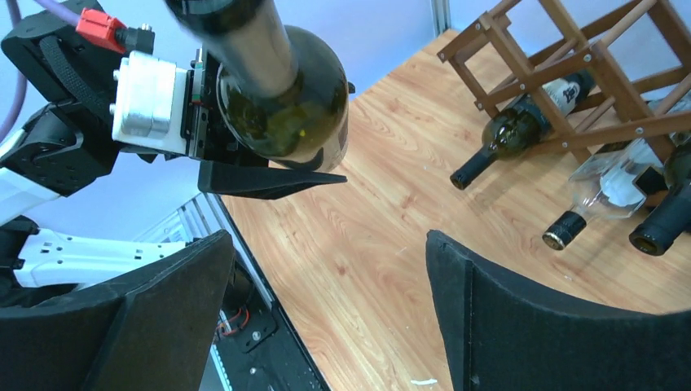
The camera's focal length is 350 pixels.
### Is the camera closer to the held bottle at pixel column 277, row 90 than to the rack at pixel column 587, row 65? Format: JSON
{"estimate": true}

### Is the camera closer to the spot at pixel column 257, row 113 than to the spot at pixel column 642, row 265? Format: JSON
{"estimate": true}

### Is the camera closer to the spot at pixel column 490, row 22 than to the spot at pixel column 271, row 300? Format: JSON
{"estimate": true}

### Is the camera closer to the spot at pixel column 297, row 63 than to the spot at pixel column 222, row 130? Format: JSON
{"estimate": true}

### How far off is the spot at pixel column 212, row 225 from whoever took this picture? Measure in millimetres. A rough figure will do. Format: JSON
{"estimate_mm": 751}

